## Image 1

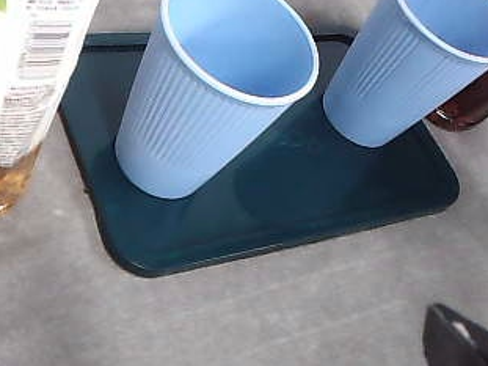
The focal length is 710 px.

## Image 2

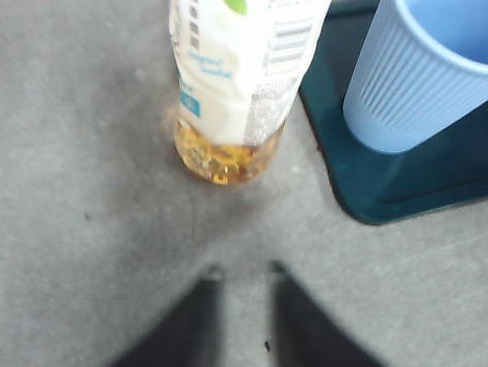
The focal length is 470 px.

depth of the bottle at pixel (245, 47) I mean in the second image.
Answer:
approx. 0.164 m
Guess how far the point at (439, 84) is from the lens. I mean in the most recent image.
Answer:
approx. 0.216 m
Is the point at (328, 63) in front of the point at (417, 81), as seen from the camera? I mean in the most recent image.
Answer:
no
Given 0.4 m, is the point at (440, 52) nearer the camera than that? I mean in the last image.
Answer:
yes
